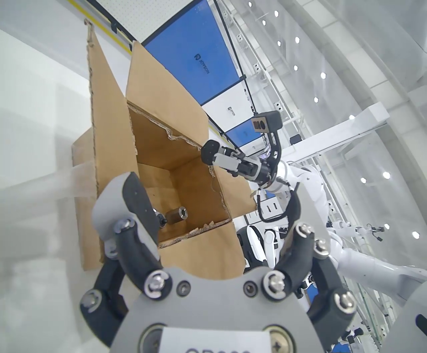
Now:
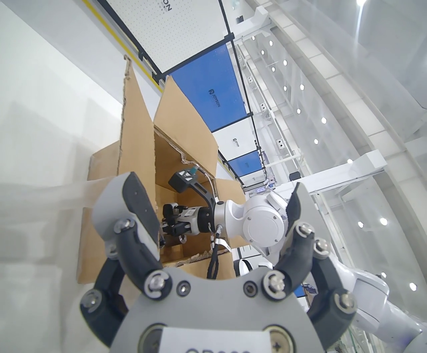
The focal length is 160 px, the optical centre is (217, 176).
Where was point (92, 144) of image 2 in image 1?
[72, 133]
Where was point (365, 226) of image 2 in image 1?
[368, 181]
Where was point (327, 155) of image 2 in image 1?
[328, 113]
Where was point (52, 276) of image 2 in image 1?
[58, 267]
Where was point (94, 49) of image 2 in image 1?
[62, 29]
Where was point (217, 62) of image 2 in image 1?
[199, 21]
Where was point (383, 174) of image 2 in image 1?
[386, 127]
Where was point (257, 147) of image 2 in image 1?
[254, 114]
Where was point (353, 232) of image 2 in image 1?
[356, 188]
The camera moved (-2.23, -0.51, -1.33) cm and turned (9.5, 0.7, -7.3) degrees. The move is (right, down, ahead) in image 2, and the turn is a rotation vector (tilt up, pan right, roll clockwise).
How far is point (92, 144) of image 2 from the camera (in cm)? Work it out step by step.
Match in image 1: (72, 133)
Lens distortion: too large to triangulate
Estimated depth ≈ 33.6 cm
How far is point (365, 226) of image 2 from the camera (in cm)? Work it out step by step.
Match in image 1: (368, 181)
Lens distortion: too large to triangulate
Estimated depth ≈ 572.6 cm
